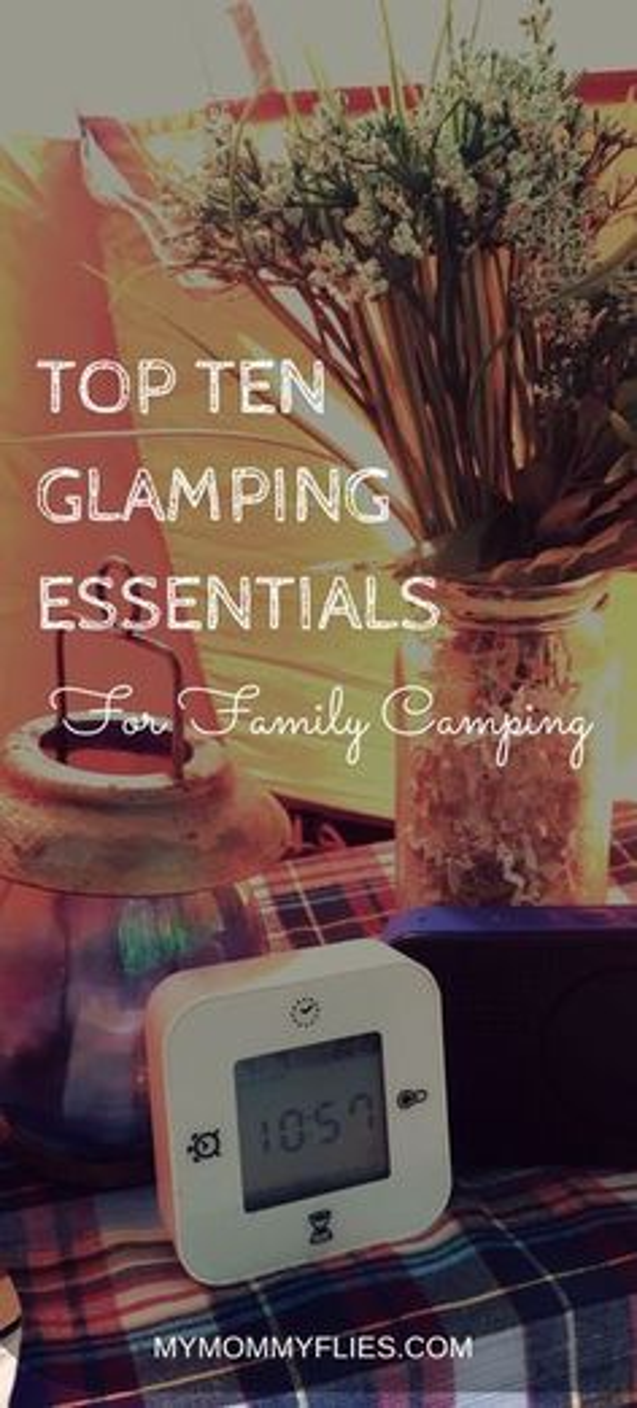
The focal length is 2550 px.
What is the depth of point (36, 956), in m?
0.95
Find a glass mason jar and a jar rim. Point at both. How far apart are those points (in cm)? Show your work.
Glass mason jar: pixel (506, 748), depth ≈ 99.9 cm
Jar rim: pixel (524, 600), depth ≈ 97.9 cm
Gap in the image plane ≈ 5.8 cm
Depth gap = 99.9 − 97.9 = 2.0 cm
Distance = √(gap in the image plane² + depth gap²) = √(5.8² + 2.0²) = 6.1 cm
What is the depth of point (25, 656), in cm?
100.4
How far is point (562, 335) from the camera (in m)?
0.94
